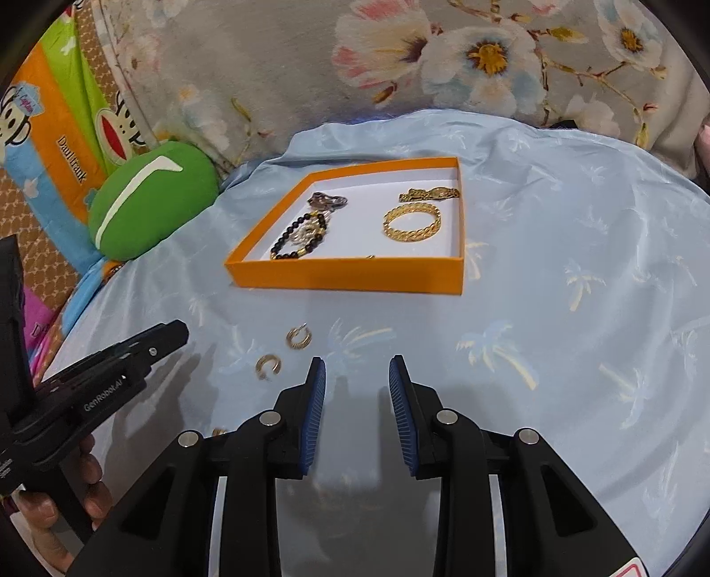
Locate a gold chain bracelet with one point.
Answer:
(413,223)

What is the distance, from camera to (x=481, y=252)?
205 mm

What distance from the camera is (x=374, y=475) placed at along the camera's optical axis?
111 mm

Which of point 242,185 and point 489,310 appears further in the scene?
point 242,185

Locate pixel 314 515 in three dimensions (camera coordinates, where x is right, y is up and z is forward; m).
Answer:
(-0.020, -0.104, 0.100)

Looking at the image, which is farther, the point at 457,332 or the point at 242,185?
the point at 242,185

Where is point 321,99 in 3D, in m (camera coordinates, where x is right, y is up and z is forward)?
(-0.066, 0.366, 0.408)

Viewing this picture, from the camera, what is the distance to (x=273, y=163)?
0.485 meters

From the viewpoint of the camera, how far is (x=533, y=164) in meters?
0.259

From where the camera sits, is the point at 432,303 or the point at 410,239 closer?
the point at 432,303

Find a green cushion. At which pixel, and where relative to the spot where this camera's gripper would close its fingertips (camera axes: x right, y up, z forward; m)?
[153,205], offset (-0.433, 0.234, 0.311)

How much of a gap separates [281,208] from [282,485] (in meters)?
0.285

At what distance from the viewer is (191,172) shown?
0.486 meters

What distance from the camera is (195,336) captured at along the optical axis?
0.215m

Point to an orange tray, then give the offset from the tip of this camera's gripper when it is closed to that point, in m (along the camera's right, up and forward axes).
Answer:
(345,275), offset (-0.009, 0.053, 0.069)

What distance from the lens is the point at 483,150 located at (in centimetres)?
31.0

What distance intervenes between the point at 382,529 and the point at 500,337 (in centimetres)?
12.3

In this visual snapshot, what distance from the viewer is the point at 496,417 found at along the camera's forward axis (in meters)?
0.115

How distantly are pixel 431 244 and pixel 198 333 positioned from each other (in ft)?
0.726

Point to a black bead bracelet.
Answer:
(296, 238)

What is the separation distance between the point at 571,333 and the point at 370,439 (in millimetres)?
136
